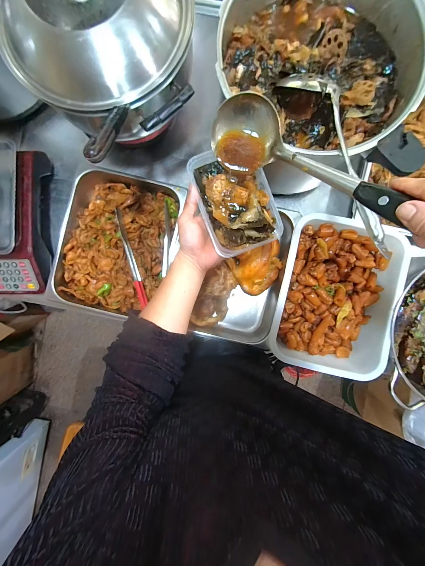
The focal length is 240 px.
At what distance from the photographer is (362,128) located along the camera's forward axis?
0.420 meters

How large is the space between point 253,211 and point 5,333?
4.062ft

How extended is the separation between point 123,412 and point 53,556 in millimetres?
116

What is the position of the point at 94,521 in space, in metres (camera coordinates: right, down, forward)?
(-0.089, 0.180, 0.179)

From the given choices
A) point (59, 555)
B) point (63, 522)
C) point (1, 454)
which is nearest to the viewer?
point (59, 555)

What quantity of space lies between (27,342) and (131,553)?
153.9cm

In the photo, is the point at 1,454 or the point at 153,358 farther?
the point at 1,454

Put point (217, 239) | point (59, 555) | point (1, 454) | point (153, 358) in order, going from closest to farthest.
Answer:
point (59, 555), point (153, 358), point (217, 239), point (1, 454)

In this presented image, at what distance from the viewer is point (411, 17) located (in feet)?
1.251

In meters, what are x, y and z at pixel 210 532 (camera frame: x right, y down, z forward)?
(-0.002, 0.184, 0.175)

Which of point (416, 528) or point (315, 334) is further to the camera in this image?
point (315, 334)

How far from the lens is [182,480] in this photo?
0.206m

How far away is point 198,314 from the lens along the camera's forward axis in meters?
0.574

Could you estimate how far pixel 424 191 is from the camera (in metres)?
0.197

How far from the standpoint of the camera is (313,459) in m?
0.221

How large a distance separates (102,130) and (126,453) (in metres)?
0.395

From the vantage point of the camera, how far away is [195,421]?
0.269 m

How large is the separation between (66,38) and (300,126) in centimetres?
40.4

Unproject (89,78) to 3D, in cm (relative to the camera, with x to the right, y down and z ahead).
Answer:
(-20.7, -34.4, 39.9)

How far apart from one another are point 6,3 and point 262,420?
68.8 centimetres

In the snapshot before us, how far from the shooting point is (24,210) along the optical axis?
20.48 inches

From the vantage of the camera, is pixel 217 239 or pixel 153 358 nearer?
pixel 153 358

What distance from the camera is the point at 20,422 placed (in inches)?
49.41
